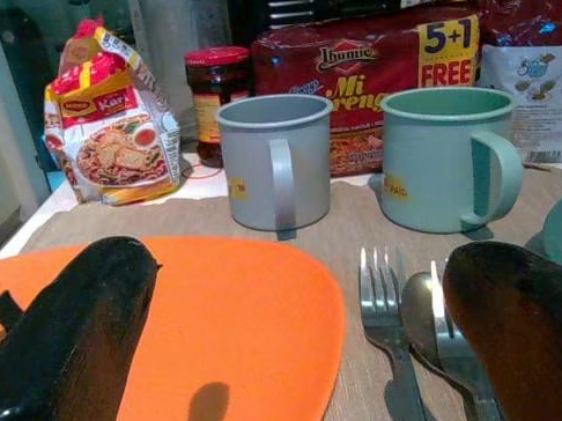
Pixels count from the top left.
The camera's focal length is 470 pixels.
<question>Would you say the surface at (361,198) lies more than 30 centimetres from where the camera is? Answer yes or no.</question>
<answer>Yes</answer>
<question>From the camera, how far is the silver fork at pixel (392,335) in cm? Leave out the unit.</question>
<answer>22.2</answer>
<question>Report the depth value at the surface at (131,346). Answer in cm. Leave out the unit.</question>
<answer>8.6</answer>
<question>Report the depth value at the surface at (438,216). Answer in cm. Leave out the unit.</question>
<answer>30.6</answer>
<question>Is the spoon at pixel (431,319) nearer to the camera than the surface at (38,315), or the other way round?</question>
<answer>surface at (38,315)</answer>
